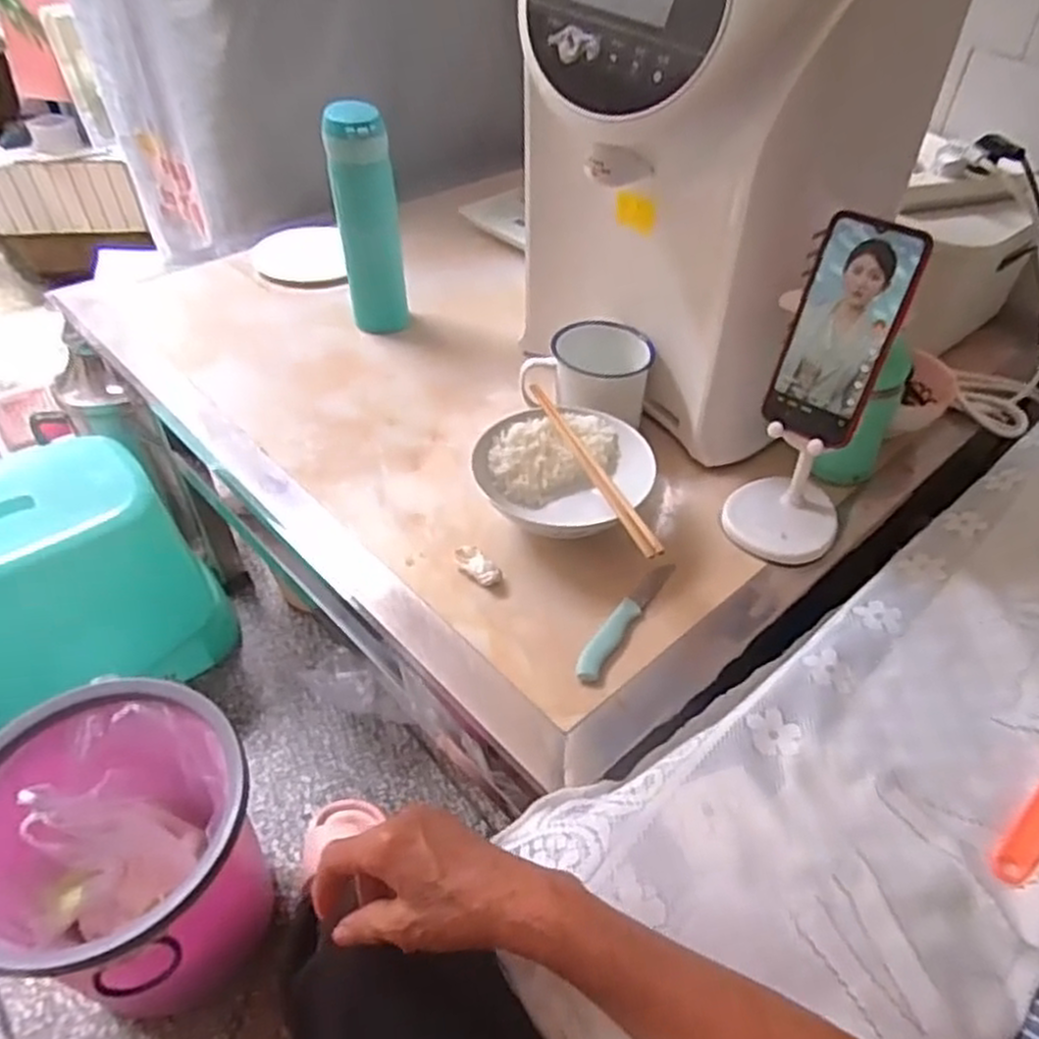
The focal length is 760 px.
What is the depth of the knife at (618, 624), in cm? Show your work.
Opposite edges: (661, 565), (581, 684)
Physical span across the line of sight ≈ 11.3 cm
Apparent span = √((661 - 581)² + (684 - 565)²) = 143 px
Distance from the camera = focal length · physical span / apparent span = 760 · 11.3 / 143 = 60.1 cm
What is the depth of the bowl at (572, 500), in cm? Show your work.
Opposite edges: (472, 473), (657, 473)
Physical span across the line of sight ≈ 16.2 cm
Apparent span = 657 - 472 = 185 px
Distance from the camera = focal length · physical span / apparent span = 760 · 16.2 / 185 = 66.6 cm
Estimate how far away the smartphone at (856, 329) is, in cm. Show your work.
Opposite edges: (883, 219), (799, 437)
Physical span across the line of sight ≈ 17.7 cm
Apparent span = √((883 - 799)² + (437 - 219)²) = 234 px
Distance from the camera = focal length · physical span / apparent span = 760 · 17.7 / 234 = 57.5 cm
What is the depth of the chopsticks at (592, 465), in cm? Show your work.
Opposite edges: (530, 384), (657, 557)
Physical span across the line of sight ≈ 17.9 cm
Apparent span = √((657 - 530)² + (557 - 384)²) = 215 px
Distance from the camera = focal length · physical span / apparent span = 760 · 17.9 / 215 = 63.3 cm
